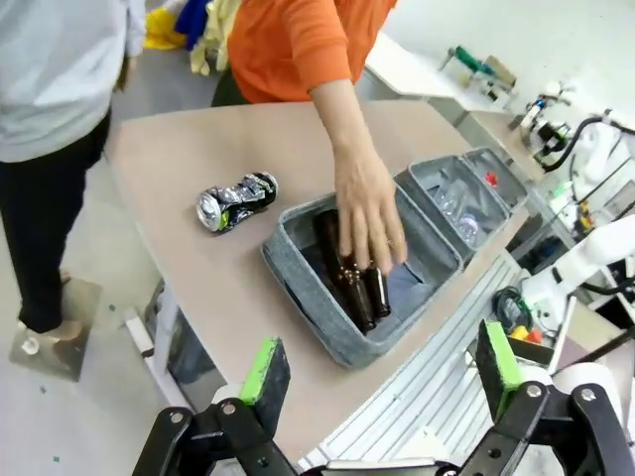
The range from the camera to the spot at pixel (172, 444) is 8.0 centimetres.
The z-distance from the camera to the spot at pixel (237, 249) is 51.5 centimetres.
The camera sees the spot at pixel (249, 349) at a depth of 43.5 centimetres.
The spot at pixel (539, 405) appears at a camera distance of 7.8 centimetres.
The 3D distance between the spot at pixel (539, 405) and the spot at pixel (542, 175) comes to 232.8 centimetres.
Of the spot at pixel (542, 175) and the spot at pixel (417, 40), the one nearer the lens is the spot at pixel (542, 175).
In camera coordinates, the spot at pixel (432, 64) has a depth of 214.4 centimetres.
